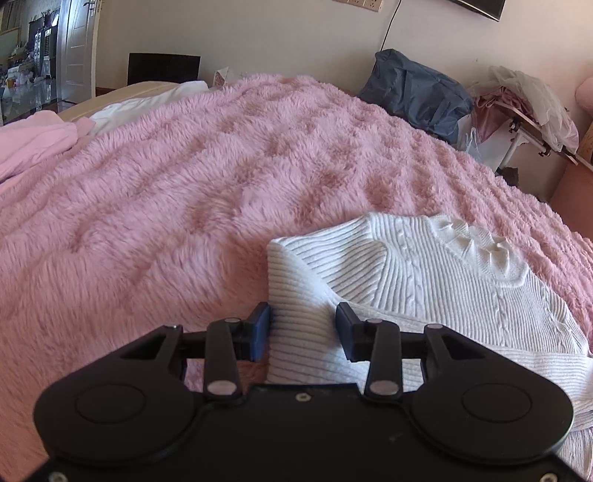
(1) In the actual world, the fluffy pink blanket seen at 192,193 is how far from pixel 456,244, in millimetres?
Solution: About 268 millimetres
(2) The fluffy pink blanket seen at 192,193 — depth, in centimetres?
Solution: About 21.7 centimetres
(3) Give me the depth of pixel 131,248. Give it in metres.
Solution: About 0.163 metres
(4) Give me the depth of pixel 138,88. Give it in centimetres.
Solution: About 62.8 centimetres
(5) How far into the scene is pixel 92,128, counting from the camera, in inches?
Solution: About 12.8 inches
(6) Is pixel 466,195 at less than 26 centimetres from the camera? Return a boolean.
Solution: False
